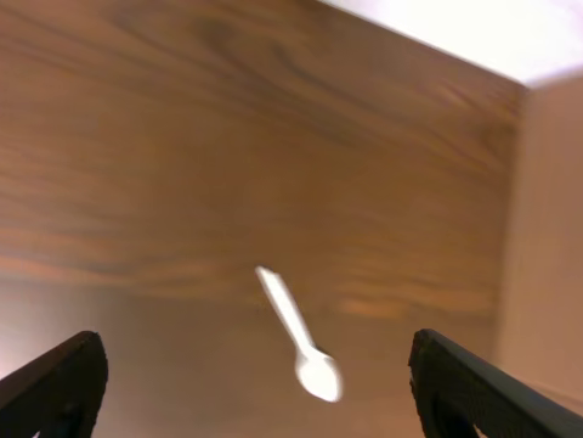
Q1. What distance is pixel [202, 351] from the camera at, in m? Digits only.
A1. 0.391

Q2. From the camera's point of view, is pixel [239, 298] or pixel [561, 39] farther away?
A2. pixel [561, 39]

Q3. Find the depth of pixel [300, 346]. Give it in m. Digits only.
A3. 0.440

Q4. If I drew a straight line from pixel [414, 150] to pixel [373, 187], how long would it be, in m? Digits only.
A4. 0.080

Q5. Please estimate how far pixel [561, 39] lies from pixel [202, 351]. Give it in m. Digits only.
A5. 0.536

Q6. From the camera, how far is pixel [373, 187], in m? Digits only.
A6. 0.485

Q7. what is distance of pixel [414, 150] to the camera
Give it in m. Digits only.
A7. 0.513

